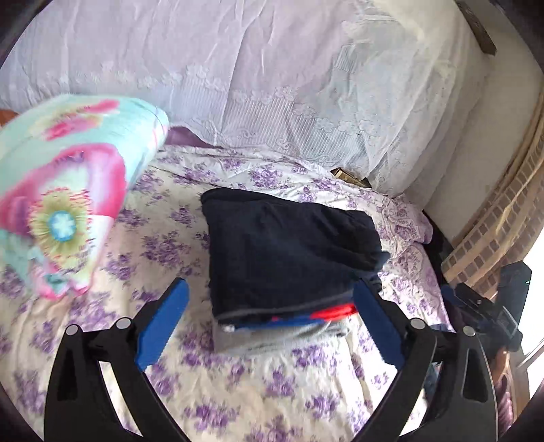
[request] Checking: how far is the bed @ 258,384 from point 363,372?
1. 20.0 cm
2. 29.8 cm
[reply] 1.
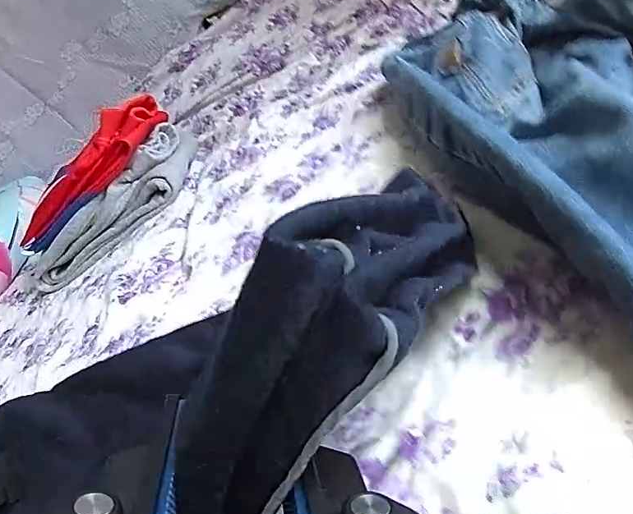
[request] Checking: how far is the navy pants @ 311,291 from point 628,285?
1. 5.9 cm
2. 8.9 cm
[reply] 2.
